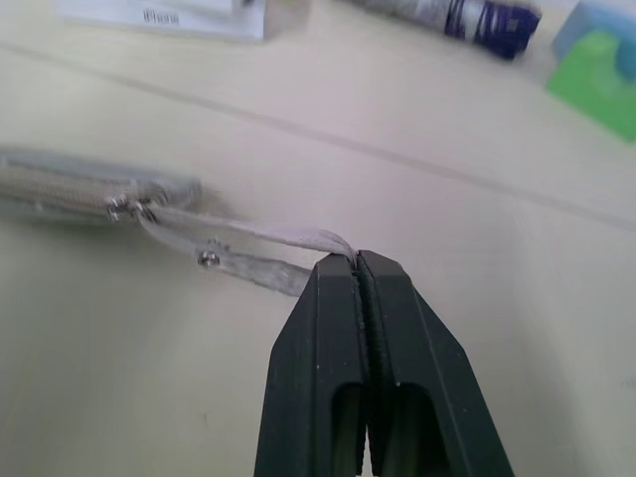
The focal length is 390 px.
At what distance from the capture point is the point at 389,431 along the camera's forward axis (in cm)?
6.1

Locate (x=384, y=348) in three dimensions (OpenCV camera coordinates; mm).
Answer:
(11, 18, 63)

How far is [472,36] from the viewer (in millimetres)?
423

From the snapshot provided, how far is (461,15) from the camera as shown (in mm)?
411

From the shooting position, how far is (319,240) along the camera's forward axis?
0.11 metres

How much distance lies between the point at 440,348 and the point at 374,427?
0.02 m

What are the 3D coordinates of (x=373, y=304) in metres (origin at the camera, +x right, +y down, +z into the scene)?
(0.011, 0.012, 0.072)

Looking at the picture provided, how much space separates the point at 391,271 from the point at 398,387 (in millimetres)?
28

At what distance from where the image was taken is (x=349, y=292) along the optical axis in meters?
0.07

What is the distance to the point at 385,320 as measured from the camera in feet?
0.22

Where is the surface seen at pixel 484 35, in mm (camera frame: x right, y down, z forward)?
(186, -221, 421)

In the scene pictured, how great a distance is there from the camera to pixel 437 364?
61 mm

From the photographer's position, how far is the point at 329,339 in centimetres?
6.3

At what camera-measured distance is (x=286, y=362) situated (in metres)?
0.06
